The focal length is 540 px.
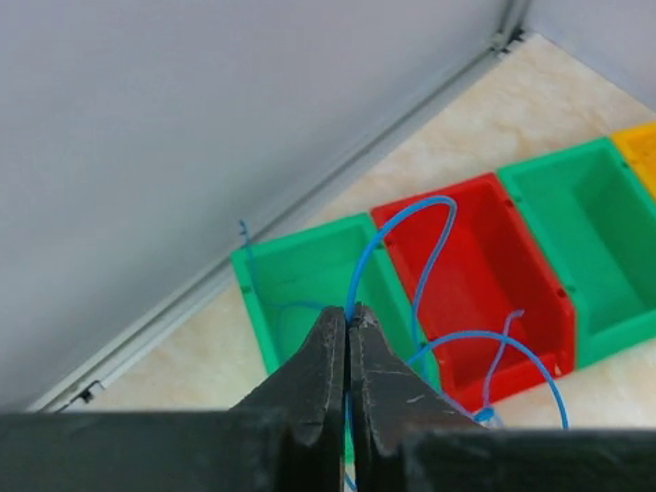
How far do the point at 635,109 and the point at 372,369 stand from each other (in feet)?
2.111

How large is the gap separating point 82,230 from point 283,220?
0.221 metres

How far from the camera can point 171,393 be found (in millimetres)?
465

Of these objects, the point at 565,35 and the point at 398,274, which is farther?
the point at 565,35

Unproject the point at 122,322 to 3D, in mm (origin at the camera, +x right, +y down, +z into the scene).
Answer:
(-191, 71, 505)

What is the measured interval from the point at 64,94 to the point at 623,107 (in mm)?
580

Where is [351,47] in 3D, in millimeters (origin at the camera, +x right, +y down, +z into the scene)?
(21, -176, 480)

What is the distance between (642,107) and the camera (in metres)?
0.610

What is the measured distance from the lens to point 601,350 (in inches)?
17.58

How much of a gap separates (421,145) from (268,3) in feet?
0.853

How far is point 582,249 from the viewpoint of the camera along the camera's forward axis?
0.521m

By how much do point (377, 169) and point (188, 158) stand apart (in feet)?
0.709

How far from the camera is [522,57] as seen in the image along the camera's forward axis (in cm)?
64.4

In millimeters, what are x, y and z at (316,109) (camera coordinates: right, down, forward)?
(-10, -128, 509)

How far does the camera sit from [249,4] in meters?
0.362

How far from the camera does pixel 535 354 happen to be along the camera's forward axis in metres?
0.475

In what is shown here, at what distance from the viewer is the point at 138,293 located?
0.501 metres

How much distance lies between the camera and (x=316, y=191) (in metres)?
0.588

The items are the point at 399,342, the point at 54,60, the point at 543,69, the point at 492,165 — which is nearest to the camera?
the point at 54,60

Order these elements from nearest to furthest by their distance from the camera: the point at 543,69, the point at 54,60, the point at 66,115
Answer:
the point at 54,60 < the point at 66,115 < the point at 543,69

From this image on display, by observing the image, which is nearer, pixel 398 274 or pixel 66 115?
pixel 66 115

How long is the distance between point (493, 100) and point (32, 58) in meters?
0.481

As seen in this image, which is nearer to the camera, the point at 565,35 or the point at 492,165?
the point at 492,165
